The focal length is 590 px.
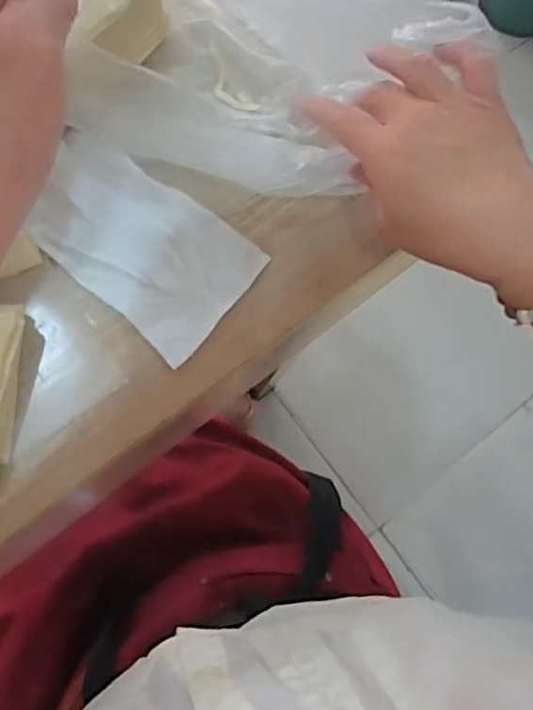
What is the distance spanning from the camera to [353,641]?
0.286 metres

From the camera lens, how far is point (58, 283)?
0.355 meters

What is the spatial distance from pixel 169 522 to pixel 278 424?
621 millimetres

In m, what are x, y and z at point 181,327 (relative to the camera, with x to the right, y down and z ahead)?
(-0.053, -0.018, 0.353)

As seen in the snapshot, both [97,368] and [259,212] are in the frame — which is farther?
[259,212]

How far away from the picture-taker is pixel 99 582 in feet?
1.624

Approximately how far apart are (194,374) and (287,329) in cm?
6.3

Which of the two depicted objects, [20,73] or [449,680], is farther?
[449,680]

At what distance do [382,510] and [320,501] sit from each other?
2.163 feet

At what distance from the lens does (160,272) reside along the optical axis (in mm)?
357

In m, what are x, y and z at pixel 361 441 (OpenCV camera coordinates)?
(0.170, 0.155, 1.154)

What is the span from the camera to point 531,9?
1315 mm

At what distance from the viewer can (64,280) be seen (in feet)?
1.166

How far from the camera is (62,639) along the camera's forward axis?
0.478m

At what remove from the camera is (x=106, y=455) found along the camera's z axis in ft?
1.129

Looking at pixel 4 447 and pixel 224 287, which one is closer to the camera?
pixel 4 447

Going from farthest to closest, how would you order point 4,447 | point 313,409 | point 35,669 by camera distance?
1. point 313,409
2. point 35,669
3. point 4,447

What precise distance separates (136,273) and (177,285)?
2.7 cm

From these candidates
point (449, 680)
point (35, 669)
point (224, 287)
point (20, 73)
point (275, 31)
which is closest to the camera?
point (20, 73)

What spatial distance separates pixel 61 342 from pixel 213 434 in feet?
0.792

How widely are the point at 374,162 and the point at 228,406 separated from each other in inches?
28.47

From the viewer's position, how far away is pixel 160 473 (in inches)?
21.24

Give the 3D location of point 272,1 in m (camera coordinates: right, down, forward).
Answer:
(0.016, -1.073, 1.650)
